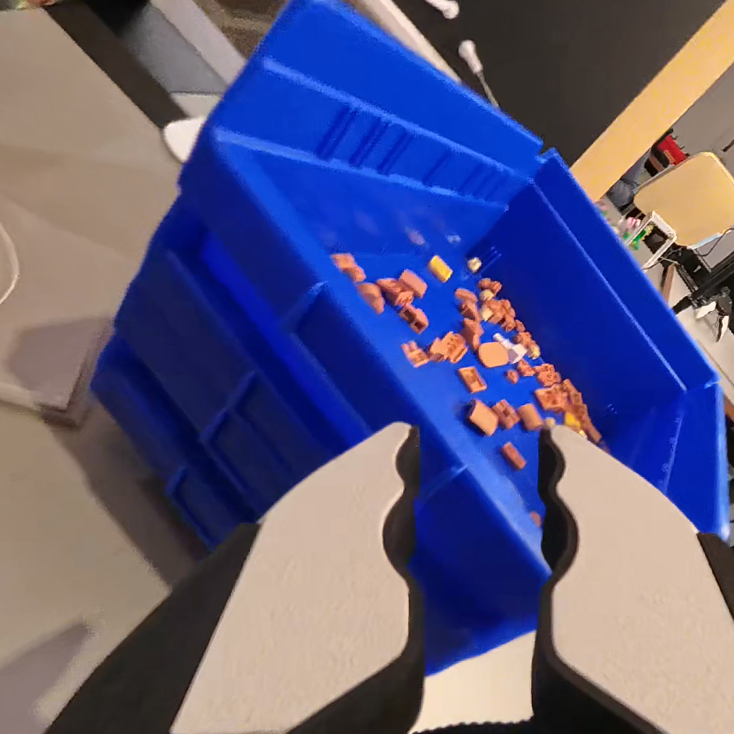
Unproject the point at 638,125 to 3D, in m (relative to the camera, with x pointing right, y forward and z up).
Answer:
(0.234, 0.470, 0.200)

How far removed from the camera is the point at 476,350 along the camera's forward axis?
0.36m

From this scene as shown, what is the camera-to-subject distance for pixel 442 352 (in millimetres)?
317

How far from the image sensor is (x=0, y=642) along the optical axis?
0.784 feet

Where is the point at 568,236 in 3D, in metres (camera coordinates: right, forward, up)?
(0.155, 0.415, 0.095)

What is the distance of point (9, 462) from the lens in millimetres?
288

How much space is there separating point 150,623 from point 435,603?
0.489 feet

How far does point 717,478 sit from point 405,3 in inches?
17.80

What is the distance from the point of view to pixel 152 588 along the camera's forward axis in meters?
0.28

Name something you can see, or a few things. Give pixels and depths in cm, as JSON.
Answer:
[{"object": "blue plastic bin", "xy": [266, 379], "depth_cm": 22.6}]

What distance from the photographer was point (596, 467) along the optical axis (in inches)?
4.02

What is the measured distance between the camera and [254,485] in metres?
0.24

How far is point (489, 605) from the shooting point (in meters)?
0.19
